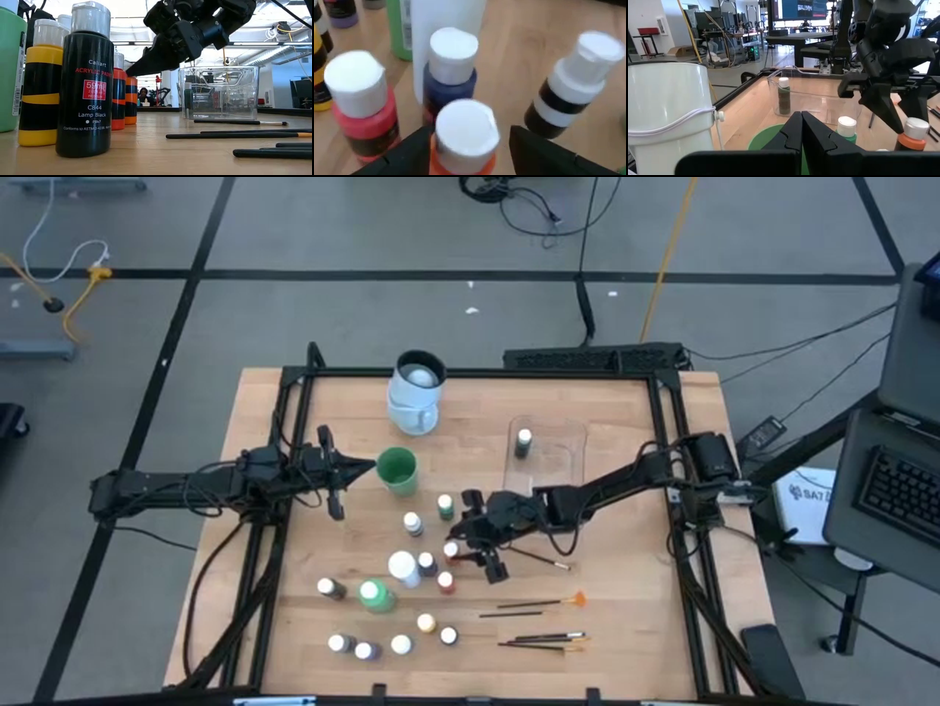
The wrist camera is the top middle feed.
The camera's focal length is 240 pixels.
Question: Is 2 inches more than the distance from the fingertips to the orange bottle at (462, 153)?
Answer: yes

